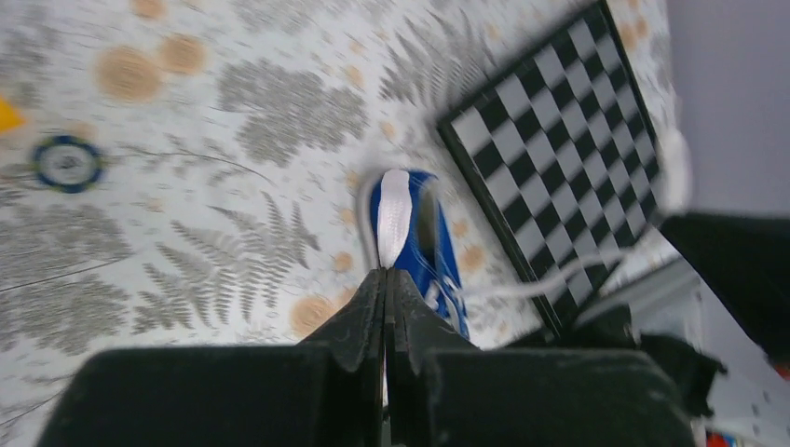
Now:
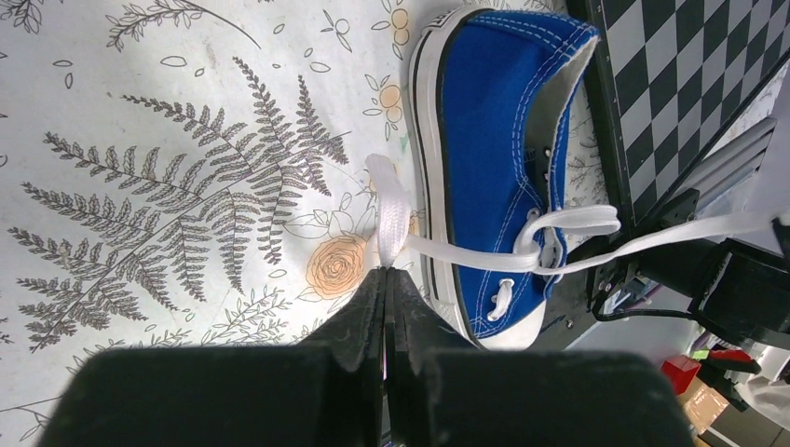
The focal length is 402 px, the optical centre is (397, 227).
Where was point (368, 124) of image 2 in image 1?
[334, 229]
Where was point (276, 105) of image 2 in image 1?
[281, 215]
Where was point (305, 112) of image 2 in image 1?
[297, 220]
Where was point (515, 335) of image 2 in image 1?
hidden
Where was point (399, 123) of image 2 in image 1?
[352, 230]
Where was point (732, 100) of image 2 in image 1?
[624, 234]
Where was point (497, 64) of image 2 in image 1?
hidden
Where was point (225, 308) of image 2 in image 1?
[237, 332]
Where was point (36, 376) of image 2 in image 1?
hidden
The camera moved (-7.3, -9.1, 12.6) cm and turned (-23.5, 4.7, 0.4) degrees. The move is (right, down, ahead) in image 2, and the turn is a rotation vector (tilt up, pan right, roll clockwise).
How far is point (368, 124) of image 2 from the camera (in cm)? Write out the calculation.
Match in image 1: (334, 229)
Lens distortion: small
Without the rotation = (334, 229) rotated by (23.5, -4.7, -0.4) degrees = (291, 54)
Parallax in x = 291 - 368 = -77 px
Pixels from centre = 291 - 397 = -106 px
Depth = (focal length · move right - pixels from centre · move ahead) / parallax = (402 · (-7.3) - (-106) · 12.6) / (-77) = (-2934.6 - (-1335.6)) / (-77) = -1599 / (-77) = 20.8 cm
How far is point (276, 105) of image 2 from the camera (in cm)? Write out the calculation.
Match in image 1: (281, 215)
Lens distortion: small
Without the rotation = (281, 215) rotated by (23.5, -4.7, -0.4) degrees = (229, 36)
Parallax in y = 36 - 105 = -69 px
Pixels from centre = 36 - 227 = -191 px
Depth = (focal length · move down - pixels from centre · move ahead) / parallax = (402 · (-9.1) - (-191) · 12.6) / (-69) = (-3658.2 - (-2406.6)) / (-69) = -1251.6 / (-69) = 18.1 cm
